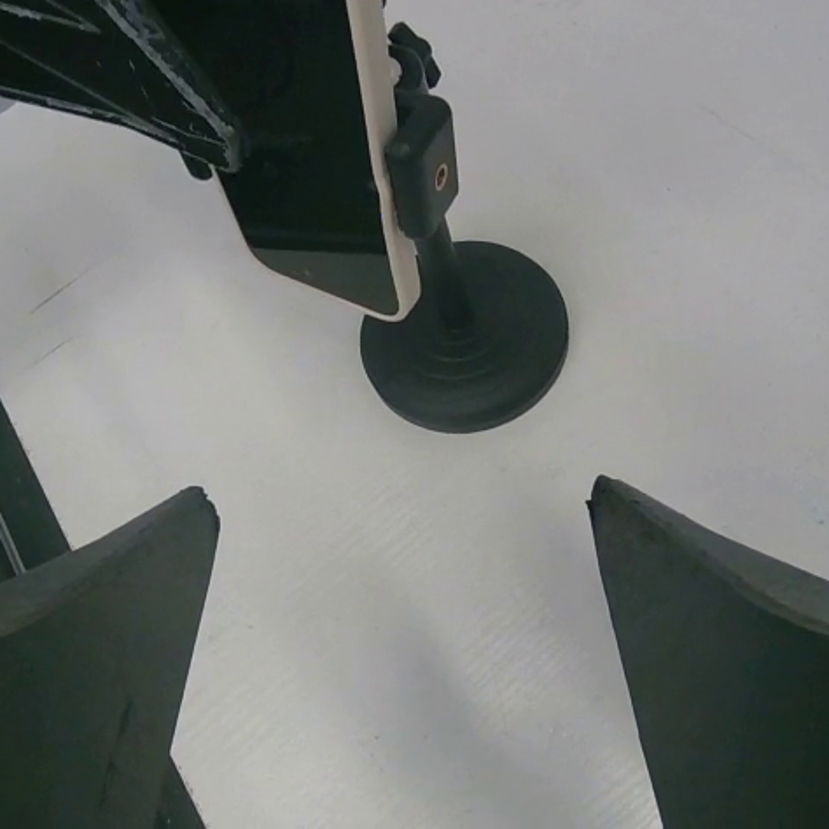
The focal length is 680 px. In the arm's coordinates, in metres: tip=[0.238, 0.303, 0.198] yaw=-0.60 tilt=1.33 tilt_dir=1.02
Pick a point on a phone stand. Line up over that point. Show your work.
Phone stand: pixel (480, 348)
Spot straight below the gripper: (492, 625)
Offset right in the image ~ 0.003 m
Offset up in the image ~ 0.134 m
Image right, in the arm's axes = (cos(yaw), sin(yaw)) = (cos(-0.60), sin(-0.60)) = (0.825, -0.565)
Image up, in the arm's axes = (-sin(yaw), cos(yaw)) = (0.565, 0.825)
Move = offset right * image right + offset up * image up = 0.003 * (0.825, -0.565) + 0.134 * (0.565, 0.825) = (0.078, 0.109) m
New position = tip + move = (0.238, 0.303) + (0.078, 0.109) = (0.316, 0.412) m
Distance to move = sqrt(0.078**2 + 0.109**2) = 0.134 m
Already lined up (within 0.02 m)? 0.134 >= 0.02, so no
